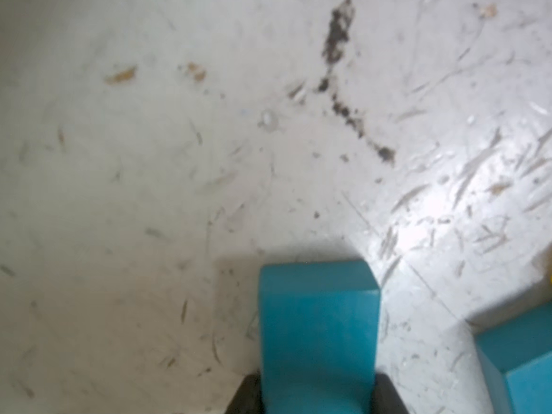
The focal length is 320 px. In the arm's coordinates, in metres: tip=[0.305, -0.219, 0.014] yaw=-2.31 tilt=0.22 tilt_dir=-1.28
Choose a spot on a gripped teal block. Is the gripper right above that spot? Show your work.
Gripped teal block: pixel (319, 346)
Spot straight below the gripper: (317, 389)
Error right in the picture ≈ -0.001 m
Error up in the picture ≈ 0.022 m
Picture right, in the arm's axes = (cos(yaw), sin(yaw)) = (cos(-2.31), sin(-2.31)) = (-0.674, -0.739)
Picture up, in the arm's axes = (-sin(yaw), cos(yaw)) = (0.739, -0.674)
Move = error right * picture right + error up * picture up = -0.001 * (-0.674, -0.739) + 0.022 * (0.739, -0.674) = (0.017, -0.014) m
Target = tip + move = (0.305, -0.219) + (0.017, -0.014) = (0.322, -0.233) m
Distance to move = sqrt(0.017^2 + (-0.014)^2) = 0.022 m
Lined up (within 0.02 m)? 0.022 >= 0.02, so no
